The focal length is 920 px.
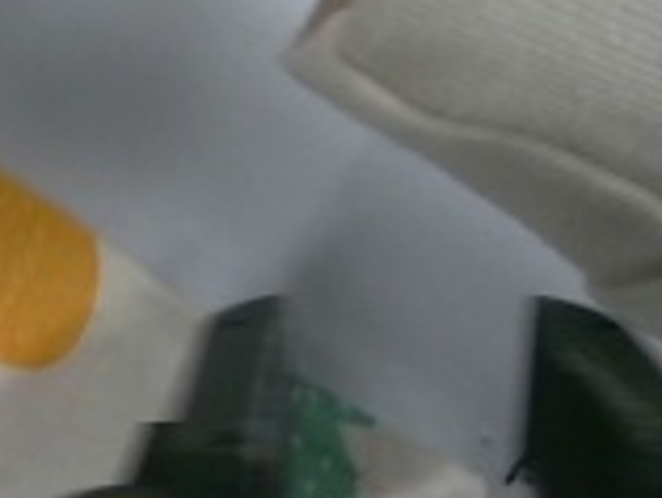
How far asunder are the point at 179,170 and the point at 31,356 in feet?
0.134

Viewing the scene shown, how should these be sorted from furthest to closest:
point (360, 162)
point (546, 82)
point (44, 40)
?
point (360, 162), point (44, 40), point (546, 82)

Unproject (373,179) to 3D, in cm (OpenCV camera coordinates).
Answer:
(0.8, -1.2, 16.7)

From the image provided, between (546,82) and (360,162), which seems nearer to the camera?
(546,82)

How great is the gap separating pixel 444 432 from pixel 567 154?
6.7 cm

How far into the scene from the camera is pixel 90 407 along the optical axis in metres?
0.119

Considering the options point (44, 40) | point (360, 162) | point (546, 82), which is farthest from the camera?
point (360, 162)

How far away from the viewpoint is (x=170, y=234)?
13.9cm

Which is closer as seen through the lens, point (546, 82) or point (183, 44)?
point (546, 82)

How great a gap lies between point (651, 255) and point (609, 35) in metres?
0.027

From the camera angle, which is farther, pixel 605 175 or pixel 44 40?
pixel 44 40

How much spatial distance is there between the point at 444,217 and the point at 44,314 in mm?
79

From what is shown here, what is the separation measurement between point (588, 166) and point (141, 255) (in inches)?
2.70

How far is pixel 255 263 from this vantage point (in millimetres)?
145

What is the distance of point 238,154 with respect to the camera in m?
0.154

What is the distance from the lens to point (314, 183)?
160 mm

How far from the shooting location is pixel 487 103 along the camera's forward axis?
0.091m

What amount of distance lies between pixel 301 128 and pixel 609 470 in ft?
0.318

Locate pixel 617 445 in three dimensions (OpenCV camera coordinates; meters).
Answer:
(0.026, 0.018, 0.081)

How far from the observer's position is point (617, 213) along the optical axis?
0.097 metres

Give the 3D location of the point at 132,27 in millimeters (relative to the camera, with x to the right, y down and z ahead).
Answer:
(-33, -37, 156)

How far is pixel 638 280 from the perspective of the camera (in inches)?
3.35

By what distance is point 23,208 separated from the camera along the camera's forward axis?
128 millimetres
